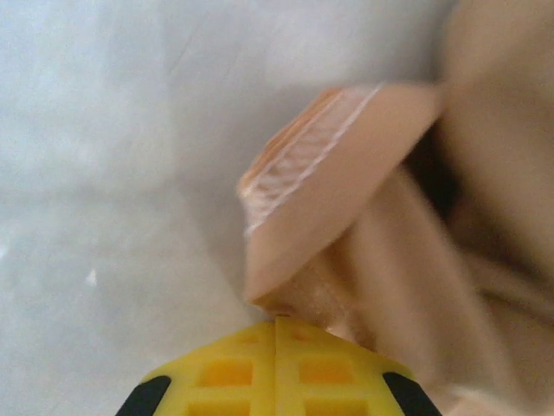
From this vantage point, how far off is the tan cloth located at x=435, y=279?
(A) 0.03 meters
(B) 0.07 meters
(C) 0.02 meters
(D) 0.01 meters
(B)
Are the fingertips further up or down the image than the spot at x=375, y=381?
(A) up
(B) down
(A)
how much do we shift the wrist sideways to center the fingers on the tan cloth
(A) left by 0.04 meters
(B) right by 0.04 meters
(B)
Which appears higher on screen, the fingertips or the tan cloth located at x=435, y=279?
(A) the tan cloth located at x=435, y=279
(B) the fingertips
(A)
